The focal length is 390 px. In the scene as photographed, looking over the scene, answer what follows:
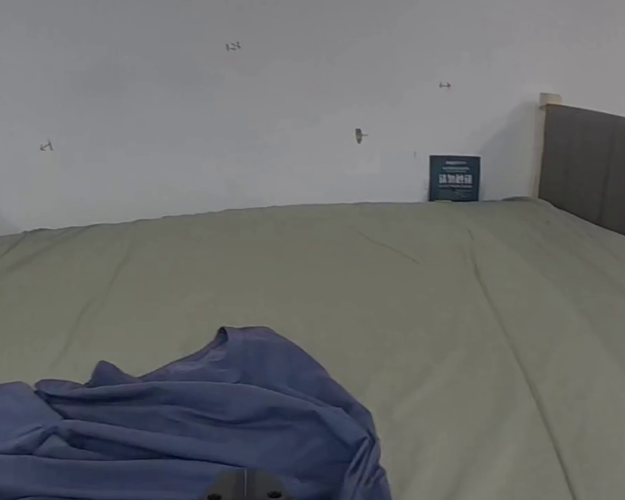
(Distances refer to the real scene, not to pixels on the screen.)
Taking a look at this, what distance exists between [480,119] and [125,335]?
1.16m

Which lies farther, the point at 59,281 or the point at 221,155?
the point at 221,155

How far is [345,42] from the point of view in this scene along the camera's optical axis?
1048mm

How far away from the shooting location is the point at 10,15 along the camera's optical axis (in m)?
0.88

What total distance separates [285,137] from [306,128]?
0.07 meters

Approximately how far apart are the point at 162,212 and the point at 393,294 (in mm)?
849

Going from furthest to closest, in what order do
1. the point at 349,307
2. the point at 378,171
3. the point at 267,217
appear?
1. the point at 378,171
2. the point at 267,217
3. the point at 349,307

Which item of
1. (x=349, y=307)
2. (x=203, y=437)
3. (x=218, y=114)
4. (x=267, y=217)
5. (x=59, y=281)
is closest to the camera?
(x=203, y=437)

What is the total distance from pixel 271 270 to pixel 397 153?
2.220 feet

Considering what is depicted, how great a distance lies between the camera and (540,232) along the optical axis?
33.22 inches

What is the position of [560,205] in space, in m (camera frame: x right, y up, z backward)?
(0.715, 0.149, -1.010)

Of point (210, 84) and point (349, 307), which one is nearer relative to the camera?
point (349, 307)

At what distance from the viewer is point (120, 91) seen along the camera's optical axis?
1031 millimetres

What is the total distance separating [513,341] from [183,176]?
39.09 inches

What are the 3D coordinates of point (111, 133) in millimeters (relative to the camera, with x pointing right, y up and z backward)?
(-596, 375, -1073)

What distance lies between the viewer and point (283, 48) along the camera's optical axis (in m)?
1.04

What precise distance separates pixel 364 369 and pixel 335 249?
357 millimetres

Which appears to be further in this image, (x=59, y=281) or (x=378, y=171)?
(x=378, y=171)

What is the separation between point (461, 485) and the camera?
0.965 ft

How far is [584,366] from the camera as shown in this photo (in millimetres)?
426

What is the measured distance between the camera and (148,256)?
2.535ft

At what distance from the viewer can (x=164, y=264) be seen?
723mm

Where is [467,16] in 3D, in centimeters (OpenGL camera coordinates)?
(48.8, 71.5, -103.4)
